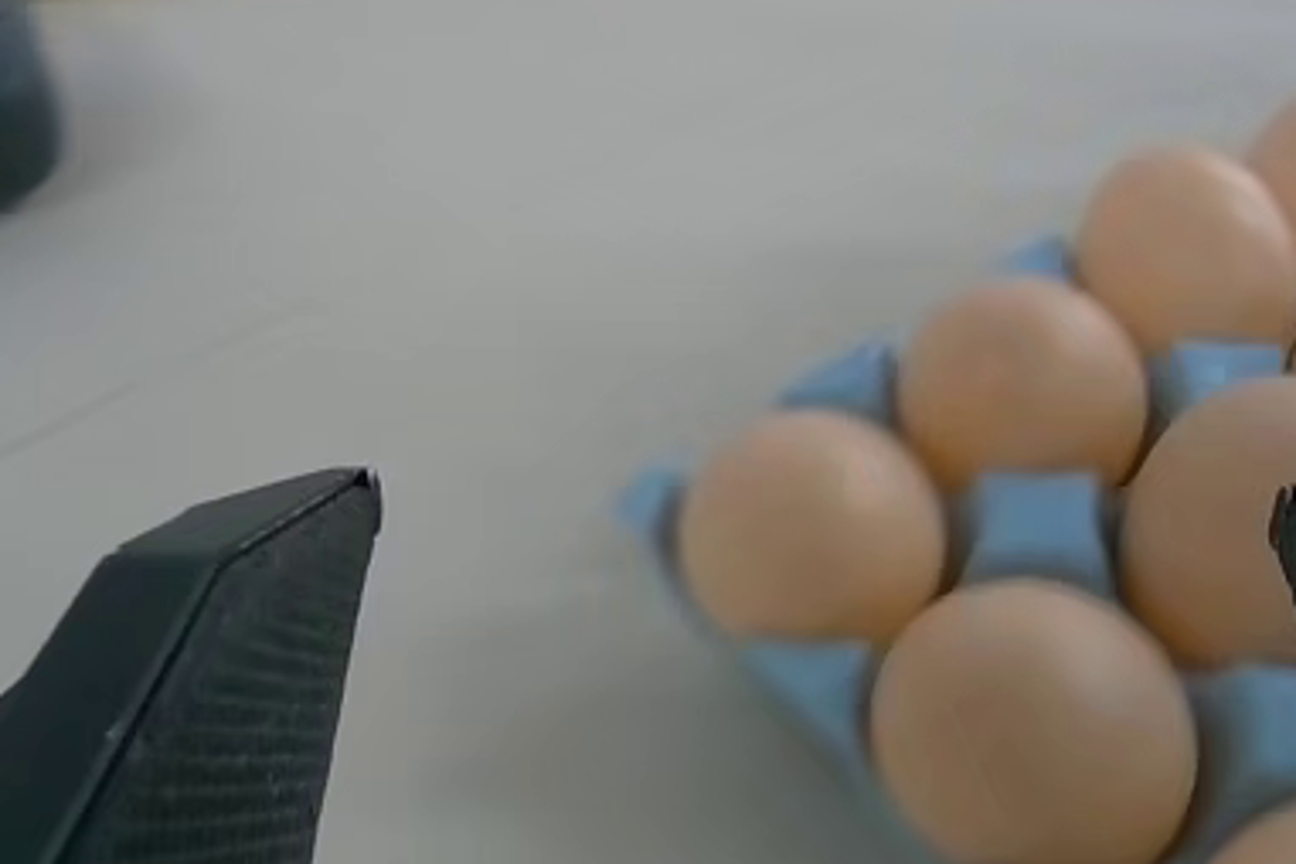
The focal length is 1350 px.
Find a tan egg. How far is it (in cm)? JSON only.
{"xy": [1032, 729], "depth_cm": 16.2}
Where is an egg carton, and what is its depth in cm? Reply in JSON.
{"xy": [1025, 525], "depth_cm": 19.3}
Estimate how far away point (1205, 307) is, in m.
0.23
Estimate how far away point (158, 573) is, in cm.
7.3
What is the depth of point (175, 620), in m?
0.07
